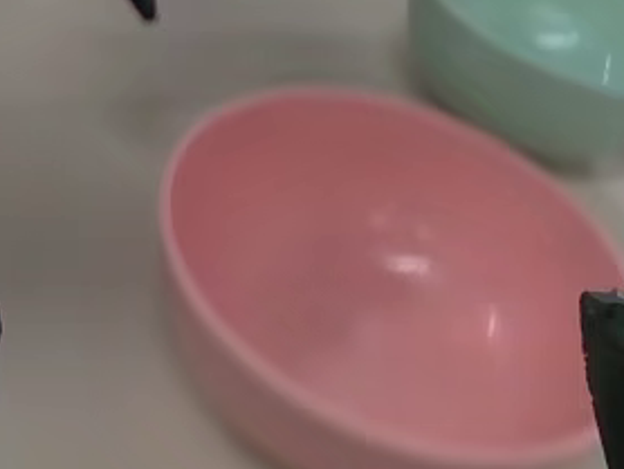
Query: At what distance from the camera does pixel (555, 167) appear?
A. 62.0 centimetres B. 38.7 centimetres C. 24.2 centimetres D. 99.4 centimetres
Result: B. 38.7 centimetres
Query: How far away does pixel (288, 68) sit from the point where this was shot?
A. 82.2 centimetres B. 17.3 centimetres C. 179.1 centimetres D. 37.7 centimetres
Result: D. 37.7 centimetres
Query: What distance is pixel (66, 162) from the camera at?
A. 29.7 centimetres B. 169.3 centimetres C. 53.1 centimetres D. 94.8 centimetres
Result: A. 29.7 centimetres
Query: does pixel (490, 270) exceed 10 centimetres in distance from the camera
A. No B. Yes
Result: B. Yes
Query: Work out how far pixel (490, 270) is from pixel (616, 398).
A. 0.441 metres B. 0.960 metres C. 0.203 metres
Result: C. 0.203 metres
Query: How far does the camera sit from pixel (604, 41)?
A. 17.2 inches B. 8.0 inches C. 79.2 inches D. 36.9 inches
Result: A. 17.2 inches
